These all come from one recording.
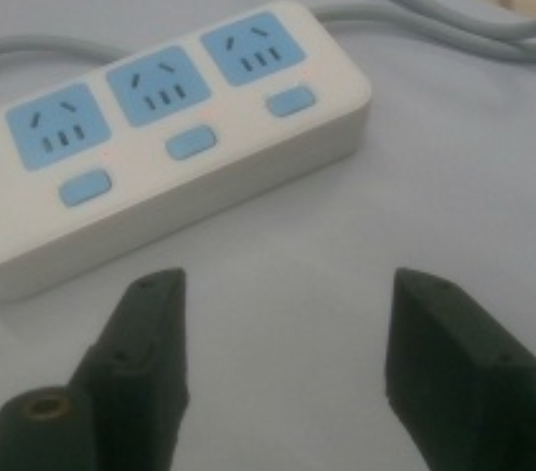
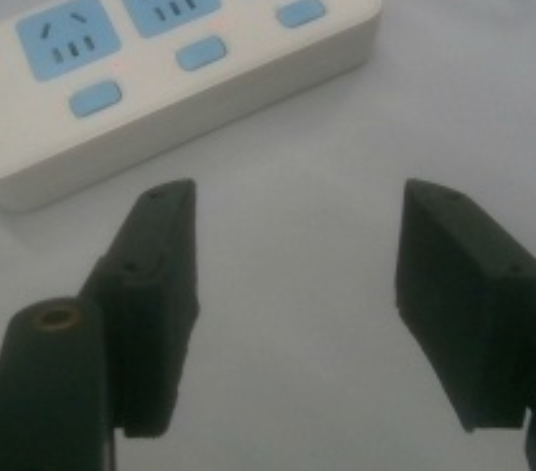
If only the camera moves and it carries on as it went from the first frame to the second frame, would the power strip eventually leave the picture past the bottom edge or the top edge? the top edge
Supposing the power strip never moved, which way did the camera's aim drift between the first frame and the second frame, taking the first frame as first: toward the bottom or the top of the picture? the bottom
